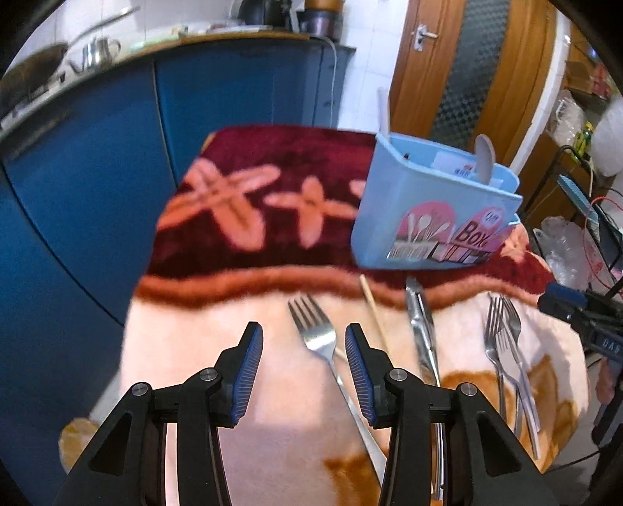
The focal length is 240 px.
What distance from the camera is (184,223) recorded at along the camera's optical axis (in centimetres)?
22.0

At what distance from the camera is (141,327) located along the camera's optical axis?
155 millimetres

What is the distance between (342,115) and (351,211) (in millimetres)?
1471

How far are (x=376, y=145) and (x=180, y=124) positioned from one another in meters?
0.553

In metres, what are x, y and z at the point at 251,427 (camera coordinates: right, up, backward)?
(-0.035, -0.104, -0.127)

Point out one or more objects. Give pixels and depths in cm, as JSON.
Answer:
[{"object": "knife", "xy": [423, 330], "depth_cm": 17.5}, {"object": "blanket-covered table", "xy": [218, 248], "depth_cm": 21.0}, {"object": "chopstick", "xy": [373, 311], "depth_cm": 18.5}, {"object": "light blue utensil box", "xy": [432, 209], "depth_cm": 16.0}, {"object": "fork", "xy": [323, 343], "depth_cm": 16.3}]

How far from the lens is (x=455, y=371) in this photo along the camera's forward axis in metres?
0.159

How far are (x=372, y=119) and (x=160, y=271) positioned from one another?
1.562m

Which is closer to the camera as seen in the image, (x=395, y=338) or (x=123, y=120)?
(x=395, y=338)

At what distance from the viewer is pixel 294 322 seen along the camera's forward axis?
17.4 cm

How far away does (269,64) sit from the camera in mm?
599

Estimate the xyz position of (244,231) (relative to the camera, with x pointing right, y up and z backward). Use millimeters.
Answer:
(-59, 34, -226)

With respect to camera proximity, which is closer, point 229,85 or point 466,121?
point 229,85

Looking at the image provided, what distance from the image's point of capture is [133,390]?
6.1 cm

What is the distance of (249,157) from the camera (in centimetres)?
31.0

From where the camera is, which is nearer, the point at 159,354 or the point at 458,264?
the point at 159,354

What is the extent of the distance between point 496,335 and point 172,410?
258mm

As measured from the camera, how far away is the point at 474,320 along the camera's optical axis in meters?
0.187
